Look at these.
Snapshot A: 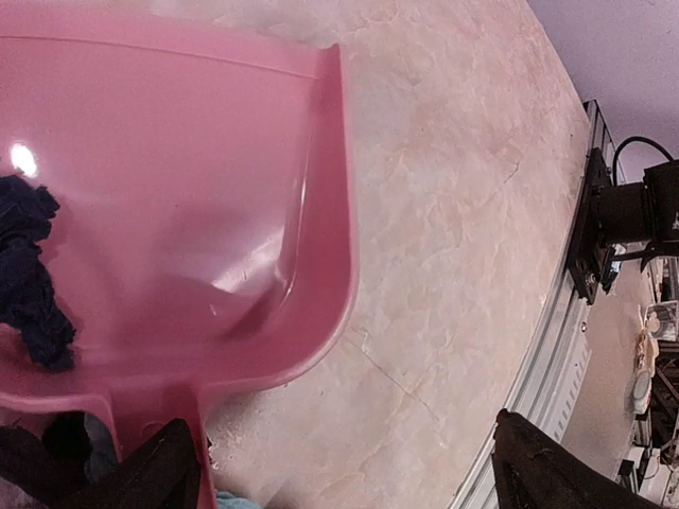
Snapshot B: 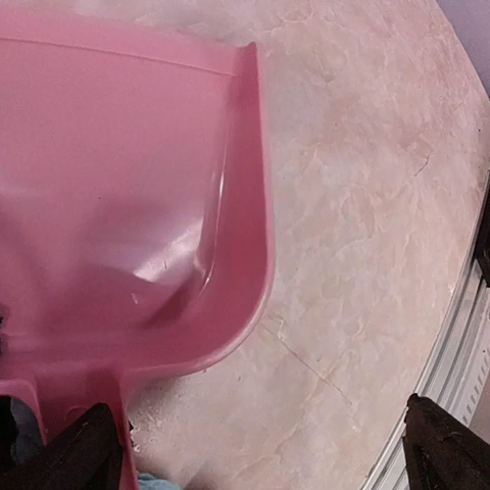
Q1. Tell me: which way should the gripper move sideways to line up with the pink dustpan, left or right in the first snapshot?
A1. Left.

